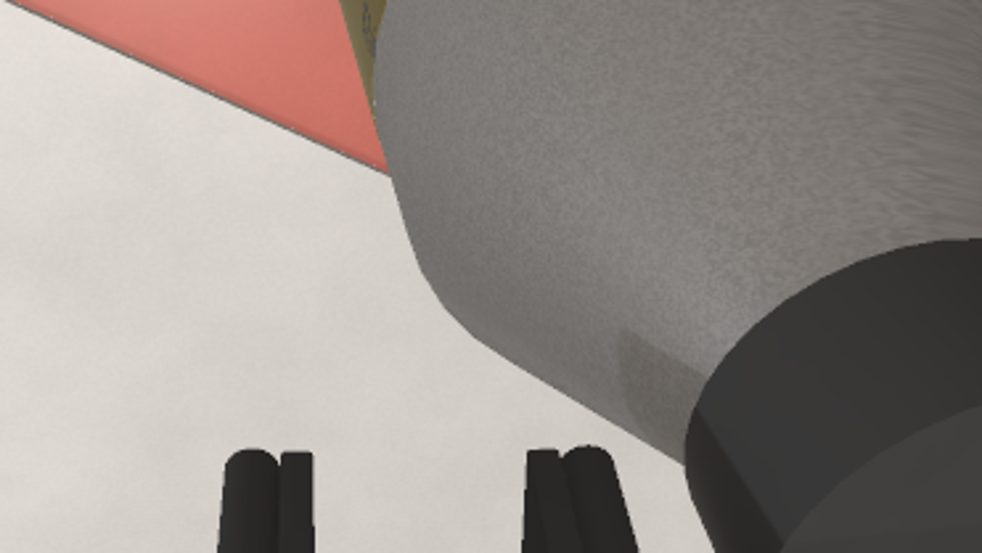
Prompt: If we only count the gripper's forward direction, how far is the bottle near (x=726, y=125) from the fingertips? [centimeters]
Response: Approximately 1.5 cm

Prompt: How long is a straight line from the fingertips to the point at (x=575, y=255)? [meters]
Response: Approximately 0.024 m

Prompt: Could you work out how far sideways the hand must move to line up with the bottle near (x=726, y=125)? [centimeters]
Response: Right: 2.1 cm

